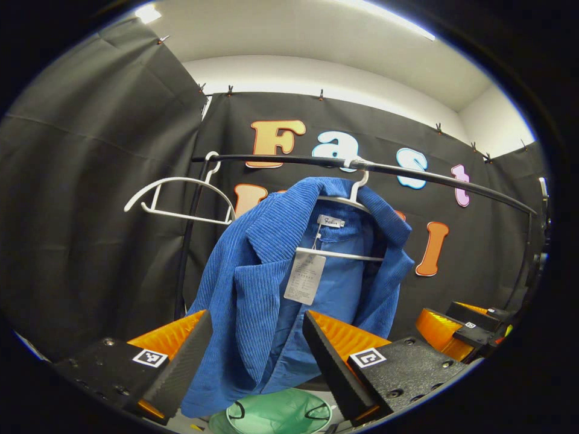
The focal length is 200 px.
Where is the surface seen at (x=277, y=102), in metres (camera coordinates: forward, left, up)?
(0.918, 0.039, 0.738)

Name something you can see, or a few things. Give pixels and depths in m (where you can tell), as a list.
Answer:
- black rail (418,175): 0.290 m
- white hanger (352,199)

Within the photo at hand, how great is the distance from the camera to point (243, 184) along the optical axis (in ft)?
2.855

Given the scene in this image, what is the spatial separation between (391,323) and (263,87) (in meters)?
1.430

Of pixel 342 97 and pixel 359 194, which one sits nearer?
pixel 359 194

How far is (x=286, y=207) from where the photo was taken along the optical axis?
0.775 ft

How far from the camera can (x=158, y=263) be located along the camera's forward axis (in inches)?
27.75

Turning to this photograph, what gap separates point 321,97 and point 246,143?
571mm

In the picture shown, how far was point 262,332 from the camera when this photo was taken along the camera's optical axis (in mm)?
194

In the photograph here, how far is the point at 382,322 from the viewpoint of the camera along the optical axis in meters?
0.351

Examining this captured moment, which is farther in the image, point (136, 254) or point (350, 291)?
point (136, 254)

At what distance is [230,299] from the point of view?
205 millimetres

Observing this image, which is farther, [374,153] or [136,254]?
[374,153]

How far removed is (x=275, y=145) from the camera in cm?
88.5

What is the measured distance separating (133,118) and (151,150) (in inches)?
7.43

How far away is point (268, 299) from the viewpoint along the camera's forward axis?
0.198 meters

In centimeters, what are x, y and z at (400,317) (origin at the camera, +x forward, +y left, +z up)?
(69.9, -56.4, -54.1)

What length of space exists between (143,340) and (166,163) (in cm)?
85.1
